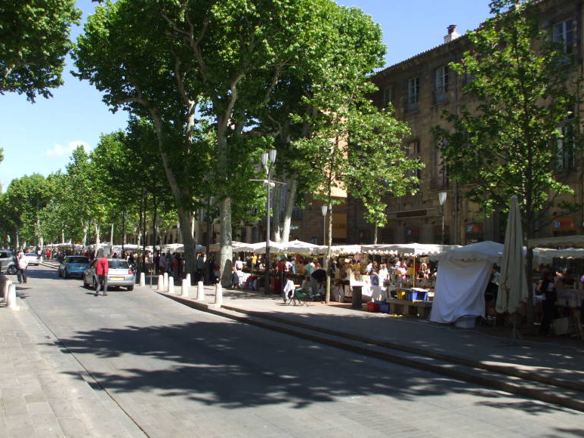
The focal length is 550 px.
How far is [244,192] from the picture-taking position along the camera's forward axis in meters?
28.7

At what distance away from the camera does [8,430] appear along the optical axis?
532cm

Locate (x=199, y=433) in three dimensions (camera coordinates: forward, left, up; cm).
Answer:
(558, 94, -220)

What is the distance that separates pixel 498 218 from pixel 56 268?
42928 mm

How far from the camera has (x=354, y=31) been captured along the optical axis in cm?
3138

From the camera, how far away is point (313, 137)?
2355 cm

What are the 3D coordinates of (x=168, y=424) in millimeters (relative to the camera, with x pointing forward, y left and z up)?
(5905, 1342, -2228)

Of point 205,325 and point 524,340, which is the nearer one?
point 524,340

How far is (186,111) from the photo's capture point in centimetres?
3287

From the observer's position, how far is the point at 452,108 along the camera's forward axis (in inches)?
1146

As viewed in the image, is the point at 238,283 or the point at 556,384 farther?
the point at 238,283

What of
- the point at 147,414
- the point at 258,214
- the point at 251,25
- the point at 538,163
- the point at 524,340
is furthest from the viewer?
the point at 258,214

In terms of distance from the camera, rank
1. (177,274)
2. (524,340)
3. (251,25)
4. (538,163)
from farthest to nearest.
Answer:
(177,274) → (251,25) → (538,163) → (524,340)

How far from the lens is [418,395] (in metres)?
7.54

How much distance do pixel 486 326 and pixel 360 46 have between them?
70.0 ft

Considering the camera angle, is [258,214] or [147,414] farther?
[258,214]

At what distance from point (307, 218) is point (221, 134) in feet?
57.3

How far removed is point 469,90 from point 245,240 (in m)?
43.0

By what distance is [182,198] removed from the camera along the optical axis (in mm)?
30995

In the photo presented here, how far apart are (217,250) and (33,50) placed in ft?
60.3

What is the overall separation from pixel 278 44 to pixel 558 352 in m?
19.0

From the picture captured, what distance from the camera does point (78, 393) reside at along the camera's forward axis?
713 centimetres

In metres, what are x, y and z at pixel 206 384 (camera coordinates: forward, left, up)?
(7.69, 1.20, -2.33)
